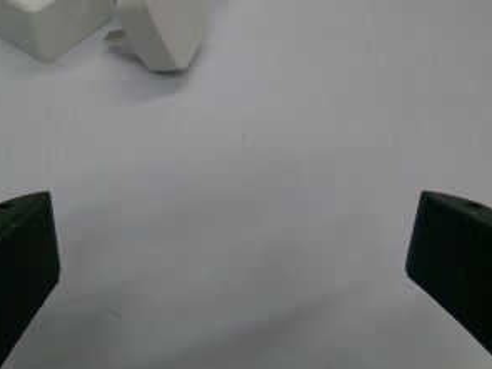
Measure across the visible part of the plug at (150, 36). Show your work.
True span ≈ 4.2 cm
Edge pixels: (107, 36), (204, 36)
Apparent span = 204 − 107 = 97 px
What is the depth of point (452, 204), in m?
0.079
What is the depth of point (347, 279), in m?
0.122
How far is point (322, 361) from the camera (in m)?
0.108
